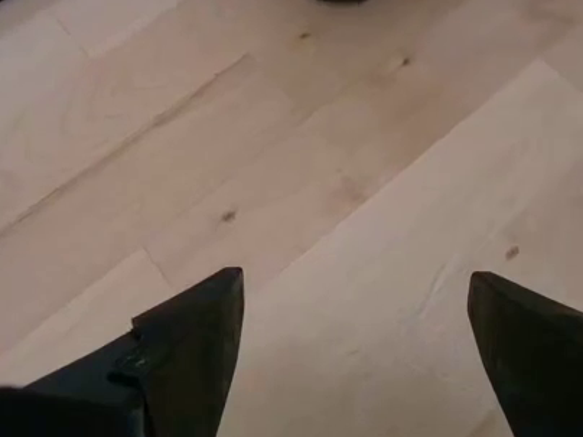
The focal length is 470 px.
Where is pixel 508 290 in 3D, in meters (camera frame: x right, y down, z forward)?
(0.043, 0.014, 0.091)

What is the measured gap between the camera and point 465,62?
22.2cm

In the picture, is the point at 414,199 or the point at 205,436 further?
the point at 414,199

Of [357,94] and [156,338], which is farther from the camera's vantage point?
[357,94]

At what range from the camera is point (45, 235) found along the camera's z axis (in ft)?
0.688

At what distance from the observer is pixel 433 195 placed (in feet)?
0.659

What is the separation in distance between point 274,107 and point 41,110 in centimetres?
11.4

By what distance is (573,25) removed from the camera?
0.225 meters

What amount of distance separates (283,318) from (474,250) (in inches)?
3.29

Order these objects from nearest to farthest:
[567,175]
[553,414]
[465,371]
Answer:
[553,414]
[465,371]
[567,175]

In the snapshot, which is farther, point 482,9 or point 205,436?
point 482,9

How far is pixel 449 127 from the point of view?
21.1 cm

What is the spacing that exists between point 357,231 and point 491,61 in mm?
110

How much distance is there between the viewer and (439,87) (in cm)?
21.9

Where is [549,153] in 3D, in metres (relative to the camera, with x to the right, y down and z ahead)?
(0.115, -0.029, 0.203)

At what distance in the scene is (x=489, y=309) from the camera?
0.094 meters

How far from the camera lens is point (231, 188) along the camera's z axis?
0.689ft

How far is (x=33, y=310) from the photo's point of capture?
0.199 m

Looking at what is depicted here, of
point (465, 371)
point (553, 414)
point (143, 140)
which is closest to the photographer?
point (553, 414)

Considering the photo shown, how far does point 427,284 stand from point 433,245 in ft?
0.056

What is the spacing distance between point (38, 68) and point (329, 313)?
0.190 metres

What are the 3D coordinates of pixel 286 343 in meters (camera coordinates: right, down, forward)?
(-0.002, 0.050, 0.185)

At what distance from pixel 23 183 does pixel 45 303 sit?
0.192 ft
